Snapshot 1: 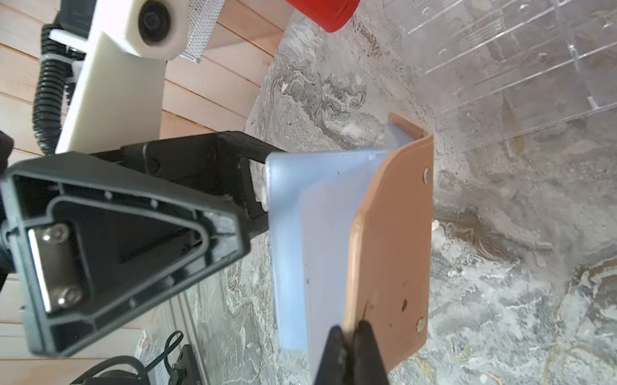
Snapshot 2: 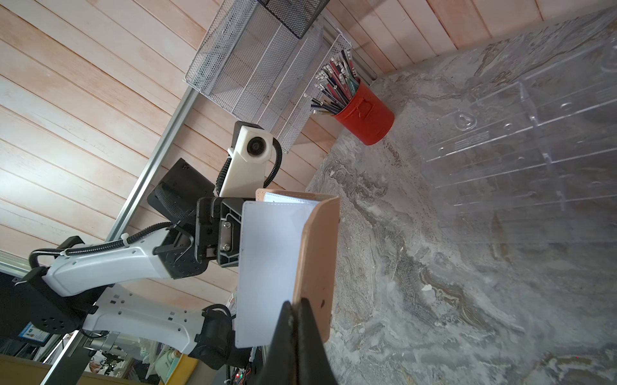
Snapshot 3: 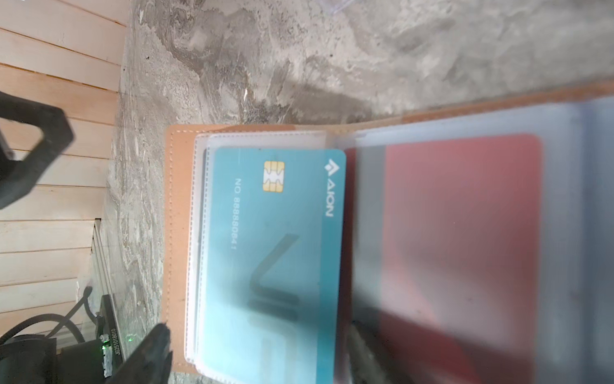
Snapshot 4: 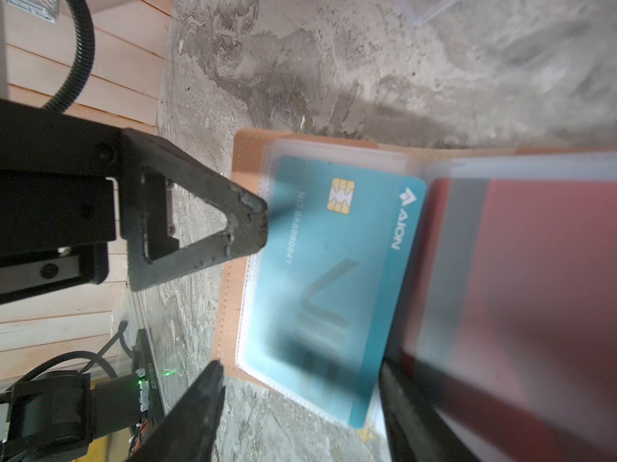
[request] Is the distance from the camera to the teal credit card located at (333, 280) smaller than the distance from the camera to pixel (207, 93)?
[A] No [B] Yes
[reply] [B] Yes
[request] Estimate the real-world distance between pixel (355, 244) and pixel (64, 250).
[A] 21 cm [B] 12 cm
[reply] [B] 12 cm
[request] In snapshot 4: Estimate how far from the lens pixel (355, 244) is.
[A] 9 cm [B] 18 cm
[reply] [A] 9 cm
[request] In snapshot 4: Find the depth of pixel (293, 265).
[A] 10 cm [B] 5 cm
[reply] [A] 10 cm
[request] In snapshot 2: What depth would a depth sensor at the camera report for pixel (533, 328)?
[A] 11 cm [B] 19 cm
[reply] [B] 19 cm
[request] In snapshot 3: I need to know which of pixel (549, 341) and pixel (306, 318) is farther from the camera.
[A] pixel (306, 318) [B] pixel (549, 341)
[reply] [A] pixel (306, 318)
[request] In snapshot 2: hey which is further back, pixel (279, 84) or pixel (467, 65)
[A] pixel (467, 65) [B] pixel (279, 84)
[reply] [B] pixel (279, 84)
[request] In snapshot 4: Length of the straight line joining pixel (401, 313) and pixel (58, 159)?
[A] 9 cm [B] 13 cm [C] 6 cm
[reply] [B] 13 cm
